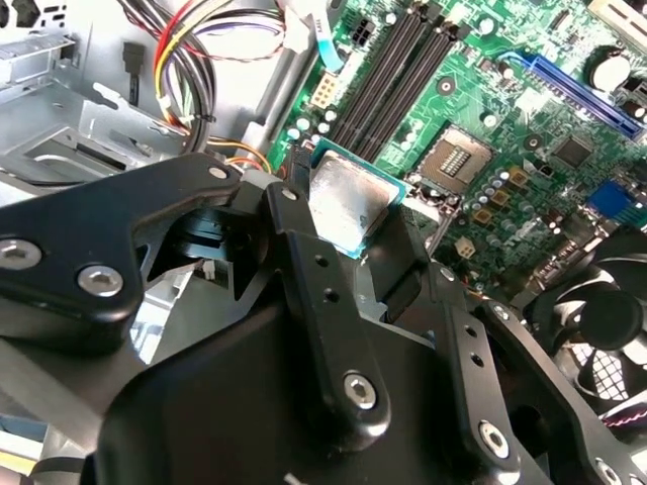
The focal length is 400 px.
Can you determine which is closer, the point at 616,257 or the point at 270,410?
the point at 270,410

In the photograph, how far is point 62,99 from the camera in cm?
26.2

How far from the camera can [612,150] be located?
272 mm

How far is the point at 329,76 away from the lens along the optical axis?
0.821ft

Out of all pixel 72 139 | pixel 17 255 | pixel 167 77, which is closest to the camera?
pixel 17 255

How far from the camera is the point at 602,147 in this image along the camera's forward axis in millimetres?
272

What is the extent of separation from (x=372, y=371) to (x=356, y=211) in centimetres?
8.9

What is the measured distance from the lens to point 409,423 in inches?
2.87

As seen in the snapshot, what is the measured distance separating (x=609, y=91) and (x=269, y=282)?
10.57 inches

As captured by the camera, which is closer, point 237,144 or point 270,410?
point 270,410

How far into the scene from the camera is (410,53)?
0.795ft

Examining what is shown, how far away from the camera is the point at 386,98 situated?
26.1 centimetres

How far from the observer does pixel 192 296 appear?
1.075 feet

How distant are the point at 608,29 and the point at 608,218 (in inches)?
4.93

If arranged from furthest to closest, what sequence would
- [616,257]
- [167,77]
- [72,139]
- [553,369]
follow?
[72,139]
[616,257]
[167,77]
[553,369]

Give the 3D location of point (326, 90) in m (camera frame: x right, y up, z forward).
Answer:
(0.002, 0.096, 0.255)

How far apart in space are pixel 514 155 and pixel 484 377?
235mm

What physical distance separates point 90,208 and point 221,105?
0.750 feet

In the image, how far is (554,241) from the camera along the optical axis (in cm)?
31.5

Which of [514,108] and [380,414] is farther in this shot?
[514,108]

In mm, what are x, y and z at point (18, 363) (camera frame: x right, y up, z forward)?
(-47, -19, 61)

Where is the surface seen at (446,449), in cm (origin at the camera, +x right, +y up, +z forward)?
(2.2, -3.7, 7.1)

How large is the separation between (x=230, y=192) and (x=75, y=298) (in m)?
0.052
